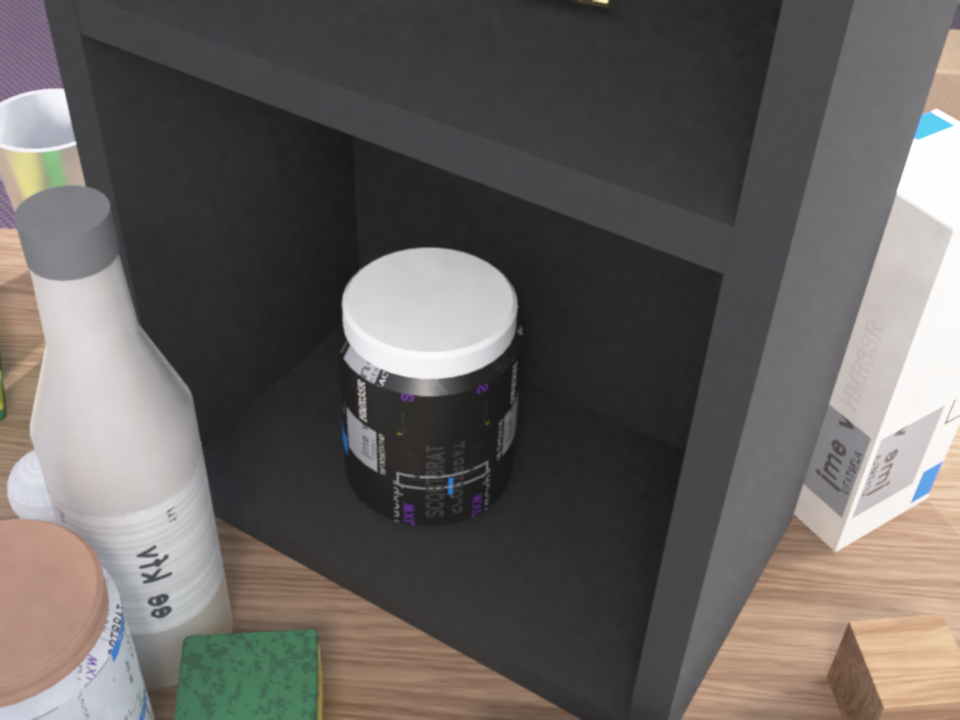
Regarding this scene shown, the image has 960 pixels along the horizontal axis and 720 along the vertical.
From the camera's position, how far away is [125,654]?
1.406ft

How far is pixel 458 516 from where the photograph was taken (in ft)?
1.83

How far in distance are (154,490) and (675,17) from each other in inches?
10.08

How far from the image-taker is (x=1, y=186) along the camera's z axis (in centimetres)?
216.4

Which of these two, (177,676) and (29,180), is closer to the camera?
(177,676)

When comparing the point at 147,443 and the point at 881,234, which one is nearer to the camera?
the point at 147,443

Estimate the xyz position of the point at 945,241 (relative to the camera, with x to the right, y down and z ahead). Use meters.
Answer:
(0.181, -0.046, 0.457)

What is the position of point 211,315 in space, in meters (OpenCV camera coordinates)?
(-0.129, -0.021, 0.563)

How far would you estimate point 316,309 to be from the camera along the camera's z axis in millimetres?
644

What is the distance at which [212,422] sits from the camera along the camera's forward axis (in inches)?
23.55

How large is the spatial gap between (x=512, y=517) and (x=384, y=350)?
0.409ft

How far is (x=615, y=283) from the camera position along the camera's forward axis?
57.0cm

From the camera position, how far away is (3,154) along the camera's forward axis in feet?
2.10

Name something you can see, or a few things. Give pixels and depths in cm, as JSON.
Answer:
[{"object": "bottle", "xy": [120, 434], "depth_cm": 41.8}]

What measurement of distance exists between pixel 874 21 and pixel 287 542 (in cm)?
36.9

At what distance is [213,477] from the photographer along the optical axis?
585mm

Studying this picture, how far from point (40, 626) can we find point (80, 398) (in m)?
0.08

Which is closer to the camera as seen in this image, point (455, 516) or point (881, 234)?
point (881, 234)
